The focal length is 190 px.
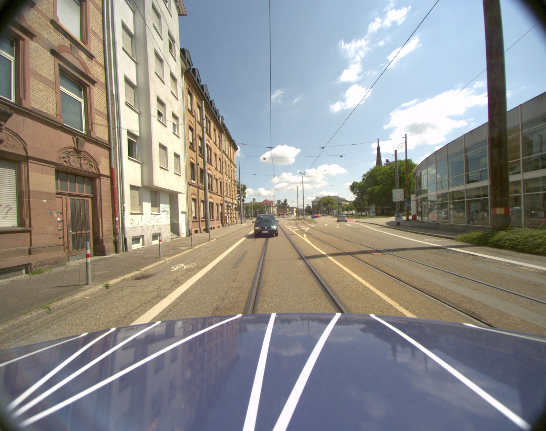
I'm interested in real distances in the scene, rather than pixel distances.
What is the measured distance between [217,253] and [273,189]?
20.3 meters

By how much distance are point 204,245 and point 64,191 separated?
6.40 metres

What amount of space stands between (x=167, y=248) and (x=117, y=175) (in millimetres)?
4403

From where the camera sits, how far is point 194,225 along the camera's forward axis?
57.2ft

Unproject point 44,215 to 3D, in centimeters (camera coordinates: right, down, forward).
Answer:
(-725, -6, 607)

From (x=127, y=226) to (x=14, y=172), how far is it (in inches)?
170

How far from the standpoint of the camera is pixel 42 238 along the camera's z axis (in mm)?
6002

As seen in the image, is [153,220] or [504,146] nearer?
[153,220]

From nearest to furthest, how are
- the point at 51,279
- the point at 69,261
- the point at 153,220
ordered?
the point at 51,279, the point at 69,261, the point at 153,220

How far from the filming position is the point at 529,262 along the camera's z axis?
5.73m

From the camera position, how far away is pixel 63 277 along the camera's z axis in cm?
579

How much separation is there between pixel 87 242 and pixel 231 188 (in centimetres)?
2701

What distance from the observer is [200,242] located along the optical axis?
13.1 m

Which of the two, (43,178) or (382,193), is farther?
(382,193)

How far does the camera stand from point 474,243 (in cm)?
841

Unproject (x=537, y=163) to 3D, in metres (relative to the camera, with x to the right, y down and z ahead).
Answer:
(16.14, -3.34, 11.74)

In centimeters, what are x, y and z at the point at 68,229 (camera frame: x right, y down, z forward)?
(-757, 43, 705)

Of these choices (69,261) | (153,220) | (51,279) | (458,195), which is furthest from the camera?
(458,195)

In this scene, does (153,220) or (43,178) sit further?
(153,220)

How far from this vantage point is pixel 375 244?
30.8 ft

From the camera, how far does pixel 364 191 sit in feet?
247

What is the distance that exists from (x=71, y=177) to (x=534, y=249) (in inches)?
634

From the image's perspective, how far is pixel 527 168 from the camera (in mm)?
11835
